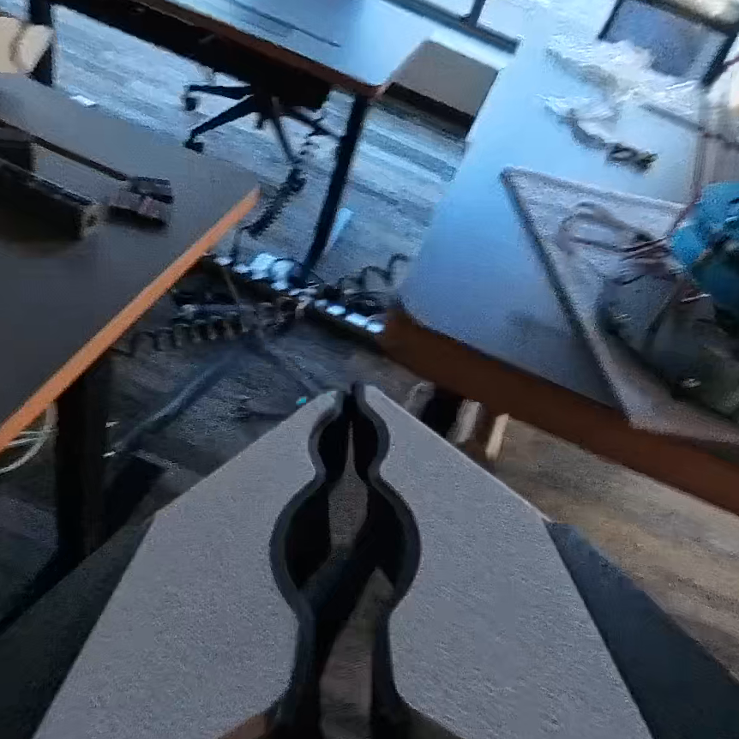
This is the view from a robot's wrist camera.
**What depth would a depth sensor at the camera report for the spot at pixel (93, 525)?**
~1231 mm

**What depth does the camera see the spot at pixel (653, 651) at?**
~74 mm

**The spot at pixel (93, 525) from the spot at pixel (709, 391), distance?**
~1130 mm

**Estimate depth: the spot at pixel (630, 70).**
~887 mm

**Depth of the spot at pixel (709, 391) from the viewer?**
~386 mm

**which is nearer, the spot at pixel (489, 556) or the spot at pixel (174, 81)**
the spot at pixel (489, 556)

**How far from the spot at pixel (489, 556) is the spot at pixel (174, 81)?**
~3355 mm

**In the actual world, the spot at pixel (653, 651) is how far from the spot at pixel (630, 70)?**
~940 mm

